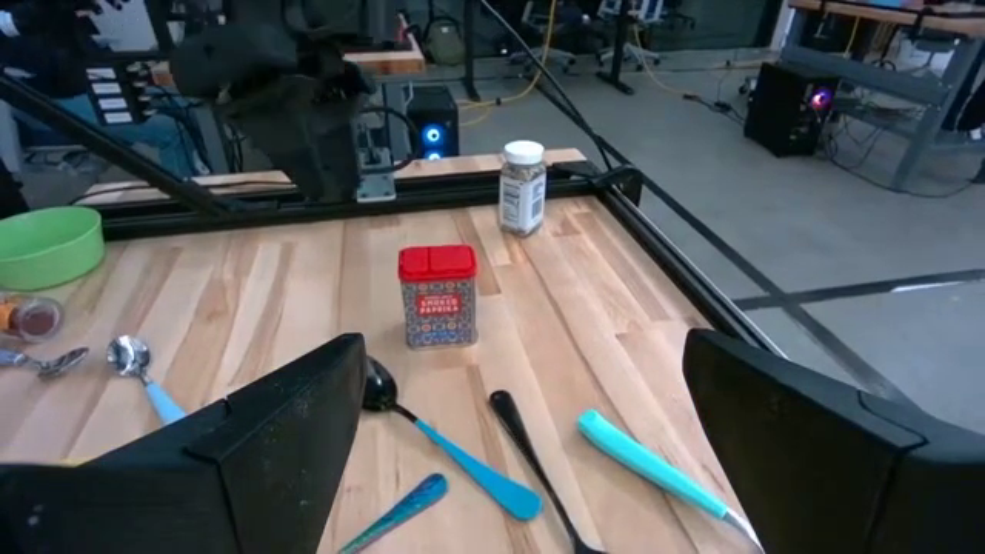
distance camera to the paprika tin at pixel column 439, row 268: 16 inches
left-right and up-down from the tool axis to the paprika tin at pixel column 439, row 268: left 2 inches, then down 3 inches
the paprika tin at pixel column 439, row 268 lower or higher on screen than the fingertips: higher
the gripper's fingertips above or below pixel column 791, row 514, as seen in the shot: above
